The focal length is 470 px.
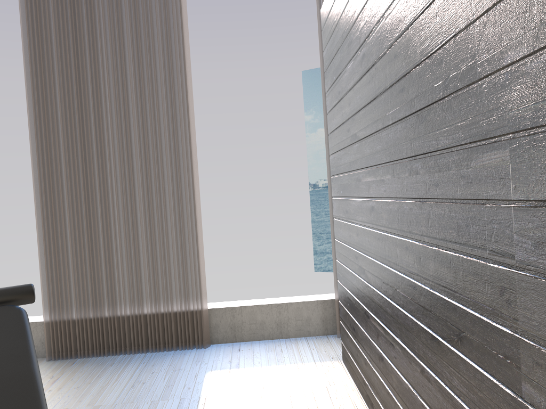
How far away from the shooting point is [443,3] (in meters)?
1.13

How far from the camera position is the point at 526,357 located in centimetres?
88

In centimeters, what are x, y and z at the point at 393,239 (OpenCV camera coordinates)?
(43, 12, 167)

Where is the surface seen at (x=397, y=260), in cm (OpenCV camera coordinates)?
(43, 19, 164)

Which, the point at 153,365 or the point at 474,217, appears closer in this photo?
the point at 474,217

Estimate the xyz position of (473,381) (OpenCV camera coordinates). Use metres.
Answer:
(0.47, 0.42, 1.11)

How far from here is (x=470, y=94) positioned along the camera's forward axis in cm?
103

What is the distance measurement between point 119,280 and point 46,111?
1.27m

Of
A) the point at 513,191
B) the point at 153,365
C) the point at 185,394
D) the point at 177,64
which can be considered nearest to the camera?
the point at 513,191

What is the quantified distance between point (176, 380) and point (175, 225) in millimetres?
1034

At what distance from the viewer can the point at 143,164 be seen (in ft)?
10.8

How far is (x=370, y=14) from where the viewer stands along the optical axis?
177cm

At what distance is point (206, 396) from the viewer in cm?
252

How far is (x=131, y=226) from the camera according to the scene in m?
3.28

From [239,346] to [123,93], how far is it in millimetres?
1934

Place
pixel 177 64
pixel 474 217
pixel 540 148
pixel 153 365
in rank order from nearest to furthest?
pixel 540 148
pixel 474 217
pixel 153 365
pixel 177 64

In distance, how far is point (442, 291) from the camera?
1262mm

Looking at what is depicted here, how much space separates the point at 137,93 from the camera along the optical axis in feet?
10.7

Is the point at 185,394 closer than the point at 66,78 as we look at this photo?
Yes

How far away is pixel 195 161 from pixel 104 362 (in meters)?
1.50

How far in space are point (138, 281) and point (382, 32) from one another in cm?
241

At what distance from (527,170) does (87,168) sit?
2976mm

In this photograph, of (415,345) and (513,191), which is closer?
(513,191)
